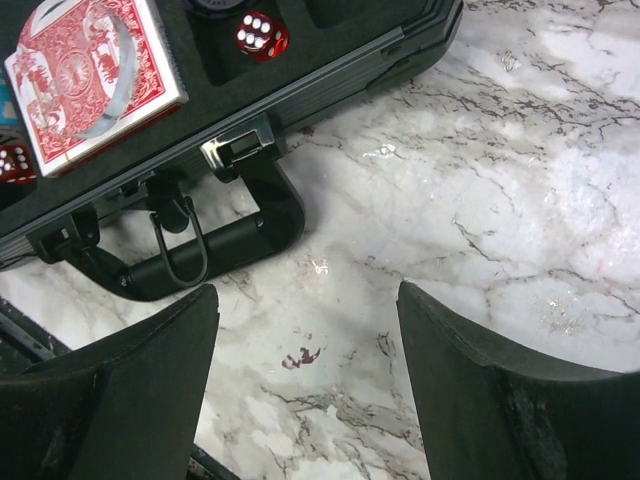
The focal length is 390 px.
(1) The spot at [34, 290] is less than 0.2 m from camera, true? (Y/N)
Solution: N
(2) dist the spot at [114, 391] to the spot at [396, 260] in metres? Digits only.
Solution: 0.153
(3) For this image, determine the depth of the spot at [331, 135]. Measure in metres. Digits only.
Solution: 0.212
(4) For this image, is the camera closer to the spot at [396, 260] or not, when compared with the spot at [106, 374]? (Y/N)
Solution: N
